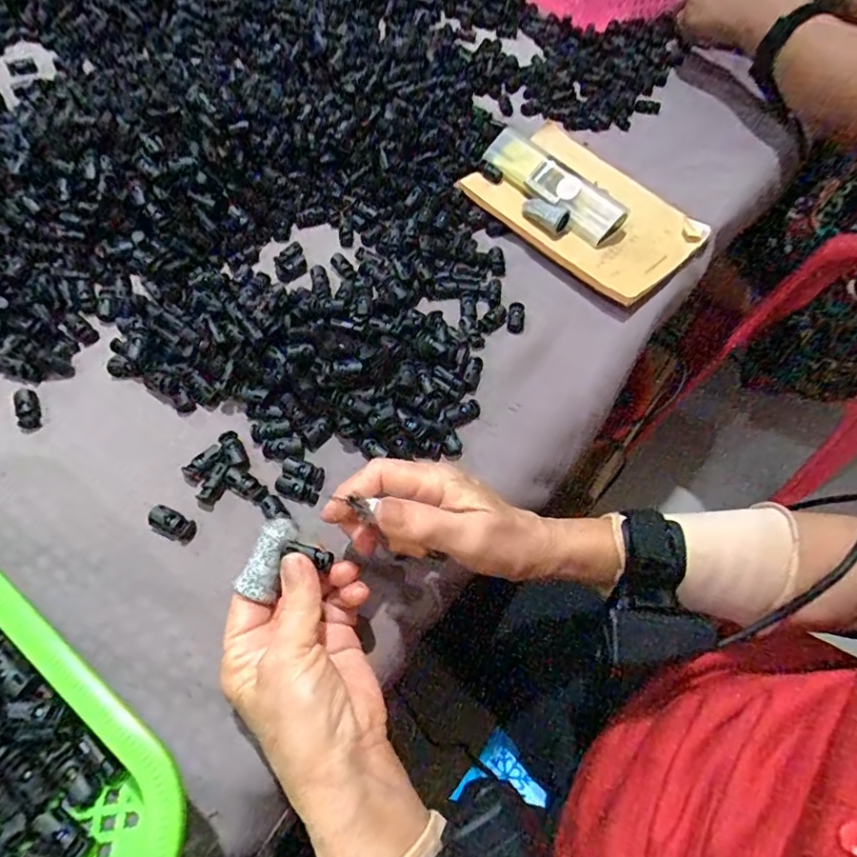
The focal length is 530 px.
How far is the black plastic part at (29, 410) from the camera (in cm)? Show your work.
Endpoints: (24, 387), (31, 432)
Real span: about 3.1 cm
Span in the image = sqrt((31 - 24)^2 + (432 - 387)^2) = 46 px
Distance from the camera = focal length * real span / span in the image = 530 * 3.1 / 46 = 35.7 cm
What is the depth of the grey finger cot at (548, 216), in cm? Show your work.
Endpoints: (522, 207), (568, 223)
Real span: about 4.7 cm
Span in the image = sqrt((568 - 522)^2 + (223 - 207)^2) = 49 px
Distance from the camera = focal length * real span / span in the image = 530 * 4.7 / 49 = 50.8 cm
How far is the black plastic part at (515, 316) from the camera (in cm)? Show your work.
Endpoints: (517, 302), (514, 334)
Real span: about 2.8 cm
Span in the image = sqrt((517 - 514)^2 + (334 - 302)^2) = 32 px
Distance from the camera = focal length * real span / span in the image = 530 * 2.8 / 32 = 46.4 cm
